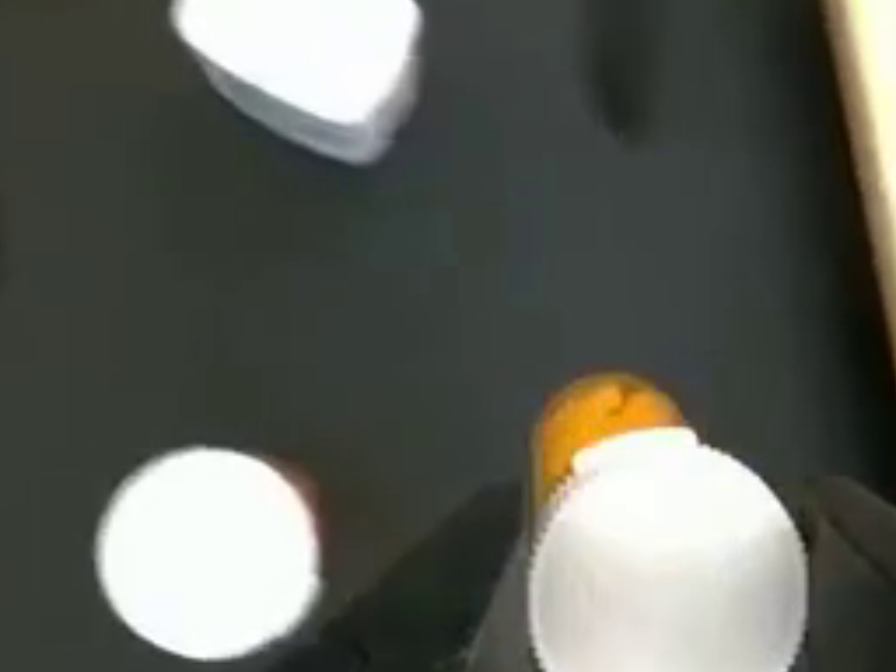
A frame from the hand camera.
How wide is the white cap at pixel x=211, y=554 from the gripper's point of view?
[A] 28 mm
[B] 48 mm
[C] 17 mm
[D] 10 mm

[B] 48 mm

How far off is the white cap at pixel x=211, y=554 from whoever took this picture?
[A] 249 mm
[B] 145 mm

[A] 249 mm

